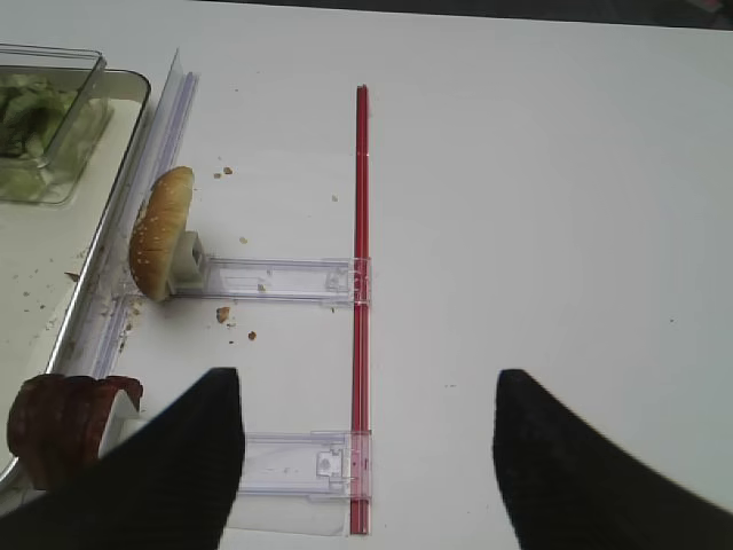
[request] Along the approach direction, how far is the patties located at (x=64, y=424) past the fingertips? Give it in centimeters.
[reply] Approximately 12.8 cm
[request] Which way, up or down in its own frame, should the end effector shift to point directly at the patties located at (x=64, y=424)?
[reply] Down
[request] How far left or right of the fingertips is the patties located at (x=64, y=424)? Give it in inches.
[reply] 5.8 in to the left
